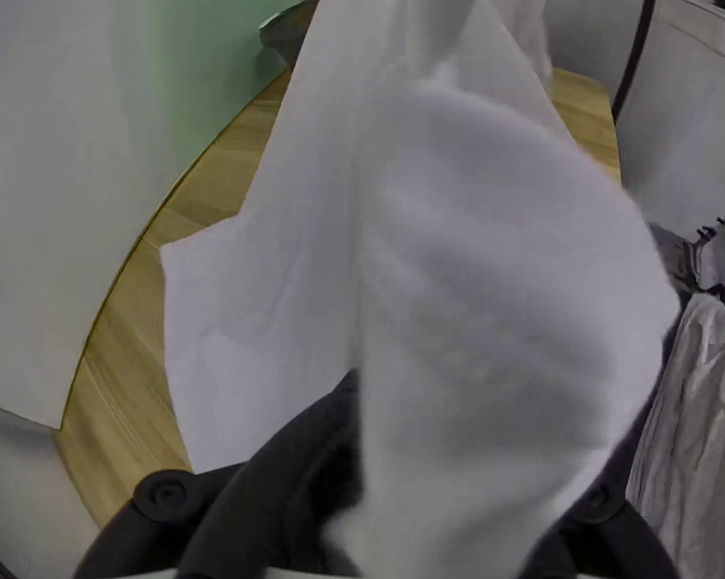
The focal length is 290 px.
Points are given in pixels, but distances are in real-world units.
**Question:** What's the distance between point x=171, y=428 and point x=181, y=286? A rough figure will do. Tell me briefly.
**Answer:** It comes to 201mm.

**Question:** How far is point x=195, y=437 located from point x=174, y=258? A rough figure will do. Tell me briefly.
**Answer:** About 271mm, straight-line.

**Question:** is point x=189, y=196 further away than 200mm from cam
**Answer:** Yes.

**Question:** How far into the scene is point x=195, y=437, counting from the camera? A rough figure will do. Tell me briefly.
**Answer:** That's 294mm.

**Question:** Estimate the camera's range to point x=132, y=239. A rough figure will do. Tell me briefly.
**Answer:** Around 440mm.

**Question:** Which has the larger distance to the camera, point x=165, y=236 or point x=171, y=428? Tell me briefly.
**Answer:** Farther: point x=165, y=236

